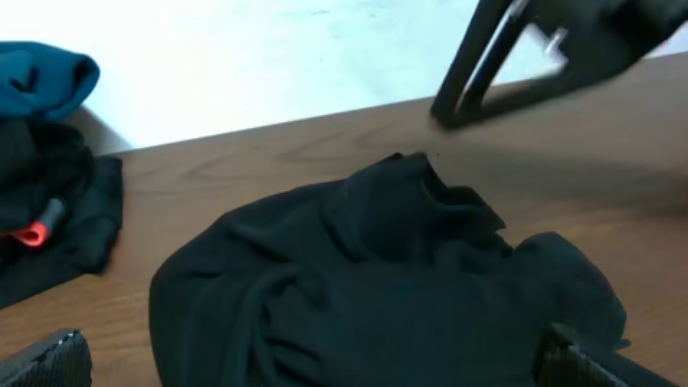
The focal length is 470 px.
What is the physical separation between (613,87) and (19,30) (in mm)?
800

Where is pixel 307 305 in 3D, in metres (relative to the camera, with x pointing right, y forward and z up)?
(-0.021, 0.256, -0.061)

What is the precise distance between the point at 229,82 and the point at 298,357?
425 millimetres

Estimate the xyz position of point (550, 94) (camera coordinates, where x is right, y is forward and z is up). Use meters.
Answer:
(0.084, 0.199, 0.041)

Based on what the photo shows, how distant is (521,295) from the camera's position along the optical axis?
284 millimetres

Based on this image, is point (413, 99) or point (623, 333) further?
point (413, 99)

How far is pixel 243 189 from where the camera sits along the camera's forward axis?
0.489 metres

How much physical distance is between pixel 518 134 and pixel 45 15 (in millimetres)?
562

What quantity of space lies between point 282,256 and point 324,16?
38.5cm

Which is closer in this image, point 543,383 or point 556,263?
point 543,383

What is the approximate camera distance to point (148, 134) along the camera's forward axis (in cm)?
57.4

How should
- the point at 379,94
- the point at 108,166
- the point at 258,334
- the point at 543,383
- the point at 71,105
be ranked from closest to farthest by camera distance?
the point at 543,383, the point at 258,334, the point at 71,105, the point at 108,166, the point at 379,94

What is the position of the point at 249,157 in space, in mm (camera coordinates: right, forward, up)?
(-114, 552, 43)

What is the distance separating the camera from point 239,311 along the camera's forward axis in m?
0.277

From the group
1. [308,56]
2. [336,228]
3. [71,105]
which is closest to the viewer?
[336,228]

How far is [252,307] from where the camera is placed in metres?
0.265

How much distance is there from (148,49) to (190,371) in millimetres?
400

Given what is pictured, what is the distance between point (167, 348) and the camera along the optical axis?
11.52 inches

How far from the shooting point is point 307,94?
0.632m

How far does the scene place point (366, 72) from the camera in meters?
0.651

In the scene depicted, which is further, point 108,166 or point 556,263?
point 108,166

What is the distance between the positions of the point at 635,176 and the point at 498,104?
37.2 cm

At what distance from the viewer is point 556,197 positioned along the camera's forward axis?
1.543ft
